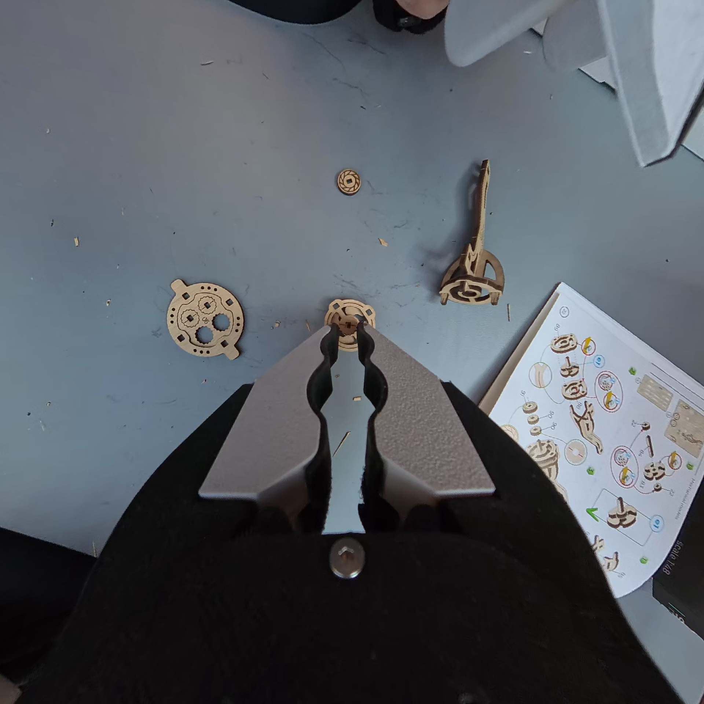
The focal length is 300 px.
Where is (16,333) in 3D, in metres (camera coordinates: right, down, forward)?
(-0.184, -0.010, 0.162)

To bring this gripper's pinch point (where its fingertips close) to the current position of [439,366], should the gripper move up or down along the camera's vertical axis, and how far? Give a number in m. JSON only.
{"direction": "down", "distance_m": 0.022}

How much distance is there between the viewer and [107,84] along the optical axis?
15.3 centimetres

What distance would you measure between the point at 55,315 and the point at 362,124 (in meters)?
0.199

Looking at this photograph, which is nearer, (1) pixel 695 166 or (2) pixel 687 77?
(2) pixel 687 77

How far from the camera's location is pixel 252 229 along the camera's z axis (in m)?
0.165

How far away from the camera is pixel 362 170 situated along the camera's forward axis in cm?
16.6

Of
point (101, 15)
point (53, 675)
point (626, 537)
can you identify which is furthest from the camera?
point (626, 537)

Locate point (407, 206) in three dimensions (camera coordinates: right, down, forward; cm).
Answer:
(3.2, -8.3, 16.9)

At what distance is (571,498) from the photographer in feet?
0.567

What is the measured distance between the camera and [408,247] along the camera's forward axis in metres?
0.171

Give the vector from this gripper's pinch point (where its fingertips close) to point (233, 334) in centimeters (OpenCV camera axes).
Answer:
(-6.5, 0.3, 1.3)

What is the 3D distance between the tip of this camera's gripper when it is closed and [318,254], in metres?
0.049

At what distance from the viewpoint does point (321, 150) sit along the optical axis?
0.536ft

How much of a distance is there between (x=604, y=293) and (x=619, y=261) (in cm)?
2.1

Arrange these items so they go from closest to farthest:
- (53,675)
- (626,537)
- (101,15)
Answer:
(53,675)
(101,15)
(626,537)

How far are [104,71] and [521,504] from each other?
257mm

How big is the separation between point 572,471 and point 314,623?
19.0cm

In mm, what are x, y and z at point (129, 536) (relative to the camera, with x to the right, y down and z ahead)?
(-43, 36, 57)

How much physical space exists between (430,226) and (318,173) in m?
0.070

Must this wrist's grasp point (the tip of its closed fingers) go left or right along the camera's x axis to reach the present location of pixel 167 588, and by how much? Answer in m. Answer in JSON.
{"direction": "left", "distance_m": 0.028}

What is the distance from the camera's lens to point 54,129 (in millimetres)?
154

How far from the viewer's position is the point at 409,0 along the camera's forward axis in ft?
0.408

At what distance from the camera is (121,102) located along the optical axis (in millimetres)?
155

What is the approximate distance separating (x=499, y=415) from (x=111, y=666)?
17.4 cm

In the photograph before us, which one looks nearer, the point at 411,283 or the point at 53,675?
the point at 53,675
